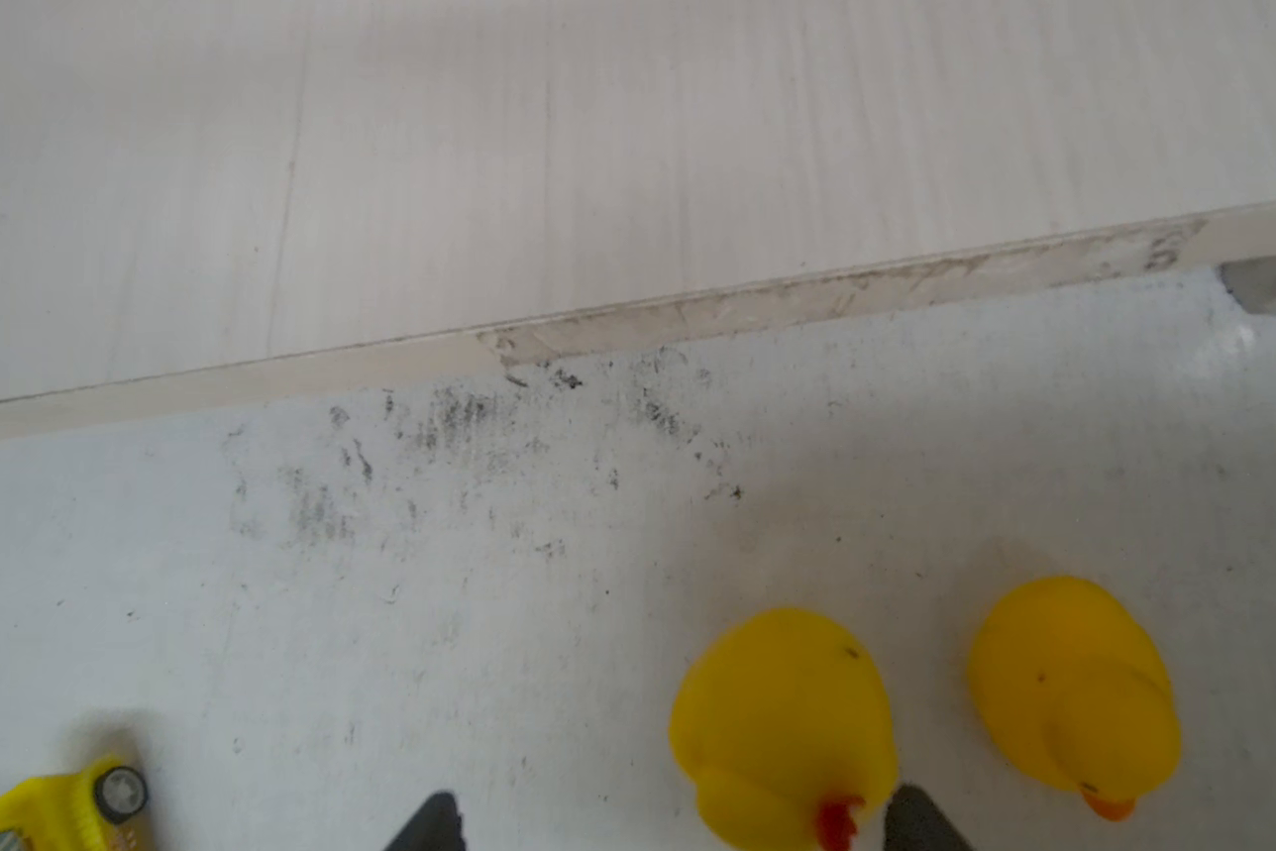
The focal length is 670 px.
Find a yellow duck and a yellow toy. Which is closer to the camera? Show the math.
Yellow duck: at (1070, 682), depth ≈ 12.6 cm
Yellow toy: at (65, 830), depth ≈ 16.4 cm
Depths: 12.6 < 16.4
Answer: yellow duck
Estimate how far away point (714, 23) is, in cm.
14.1
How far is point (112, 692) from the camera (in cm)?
19.8
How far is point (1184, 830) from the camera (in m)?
0.137
